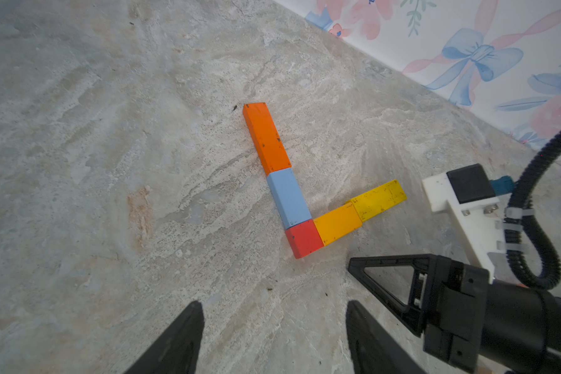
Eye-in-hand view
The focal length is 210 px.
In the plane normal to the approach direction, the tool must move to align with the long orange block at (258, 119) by 2.1 centimetres left and 4.5 centimetres up.
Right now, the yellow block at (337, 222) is 16.1 centimetres from the gripper tips.
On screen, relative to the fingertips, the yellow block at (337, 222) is higher.
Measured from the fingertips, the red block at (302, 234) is 12.8 centimetres away.
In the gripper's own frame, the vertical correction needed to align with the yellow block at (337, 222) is 5.1 centimetres down.
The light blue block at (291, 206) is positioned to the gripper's right.
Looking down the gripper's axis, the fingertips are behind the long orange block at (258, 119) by 19.9 centimetres.
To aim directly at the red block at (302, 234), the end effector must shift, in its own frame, down.
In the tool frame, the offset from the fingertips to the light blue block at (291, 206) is 1.7 centimetres right, 3.0 centimetres down and 13.2 centimetres forward.
